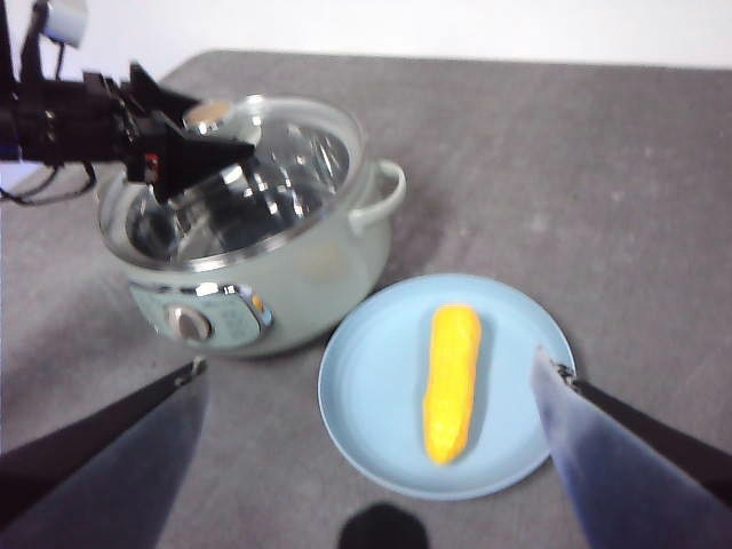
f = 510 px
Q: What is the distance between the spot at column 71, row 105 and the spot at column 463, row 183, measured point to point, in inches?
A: 15.4
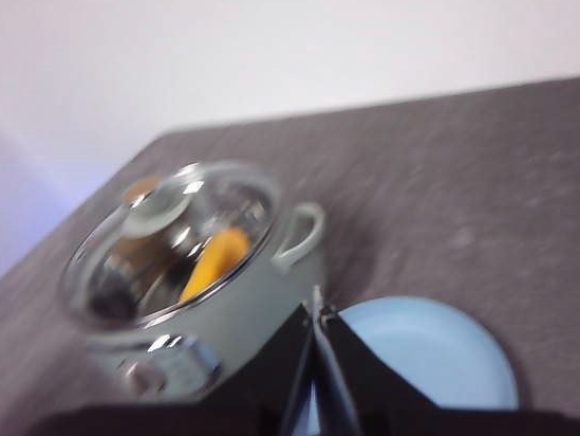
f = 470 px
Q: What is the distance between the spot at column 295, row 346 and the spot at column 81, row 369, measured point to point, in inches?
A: 22.4
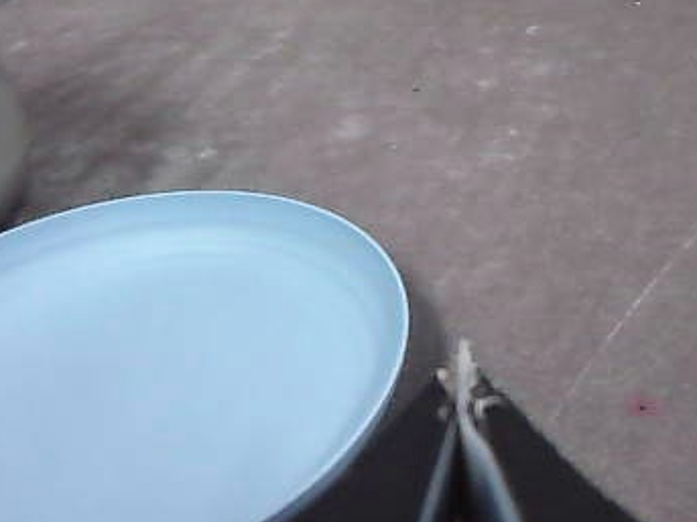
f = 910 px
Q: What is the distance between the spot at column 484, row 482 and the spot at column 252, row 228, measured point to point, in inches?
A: 11.4
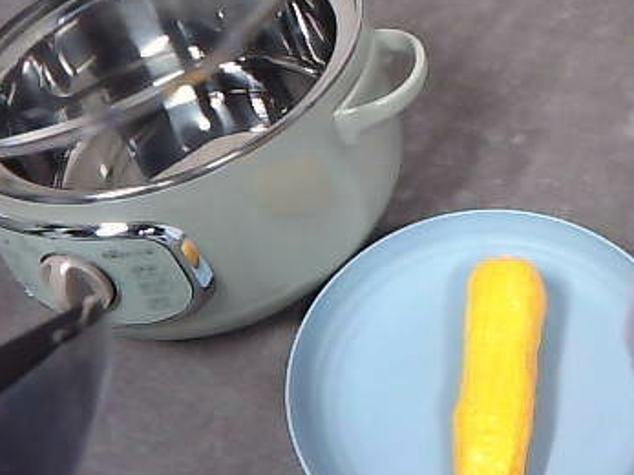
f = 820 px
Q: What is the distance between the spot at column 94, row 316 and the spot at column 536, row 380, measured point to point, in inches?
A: 12.2
